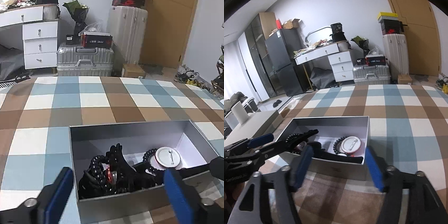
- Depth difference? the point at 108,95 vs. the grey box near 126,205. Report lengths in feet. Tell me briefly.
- Approximately 0.9ft.
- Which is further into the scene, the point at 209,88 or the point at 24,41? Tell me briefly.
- The point at 209,88 sits farther back.
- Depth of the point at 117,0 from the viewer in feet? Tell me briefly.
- Roughly 4.7ft from the viewpoint.
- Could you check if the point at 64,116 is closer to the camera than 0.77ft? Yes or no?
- No.
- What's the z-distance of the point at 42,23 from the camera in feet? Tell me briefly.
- 4.1ft or so.
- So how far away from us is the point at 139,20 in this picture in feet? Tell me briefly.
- Around 4.5ft.
